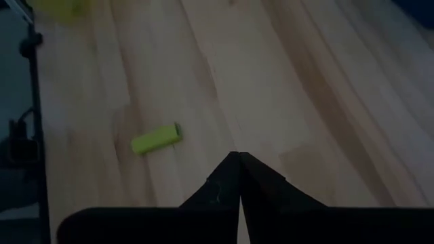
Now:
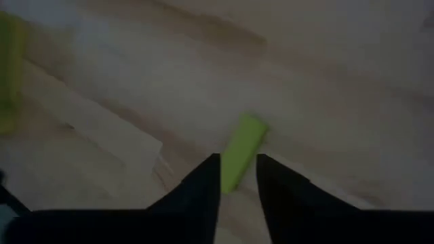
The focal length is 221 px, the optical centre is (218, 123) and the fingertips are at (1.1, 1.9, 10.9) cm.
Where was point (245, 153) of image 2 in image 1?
[158, 140]
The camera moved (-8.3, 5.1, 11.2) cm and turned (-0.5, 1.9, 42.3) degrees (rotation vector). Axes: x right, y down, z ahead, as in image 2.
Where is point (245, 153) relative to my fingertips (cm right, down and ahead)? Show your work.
Match in image 1: (158, 140)
Lens distortion: small
Corrected for the turn = (158, 140) rotated by (0.5, -1.9, -42.3) degrees = (177, 177)
Parallax in x = 177 - 245 = -68 px
Pixels from centre = 177 - 218 = -41 px
Depth = (focal length * move right - pixels from centre * move ahead) / parallax = (221 * (-8.3) - (-41) * 11.2) / (-68) = (-1834.3 - (-459.2)) / (-68) = -1375.1 / (-68) = 20.2 cm
Right of the camera = (x - centre x) * depth / focal length = (245 - 218) * 20.2 / 221 = 2.5 cm
Down from the camera = (y - centre y) * depth / focal length = (153 - 123) * 20.2 / 221 = 2.7 cm
Offset = (right, down, depth) - fingertips = (2.5, 2.7, 20.2) - (1.1, 1.9, 10.9) = (1.4, 0.8, 9.3) cm
If I closed now, would that point be between the fingertips? no
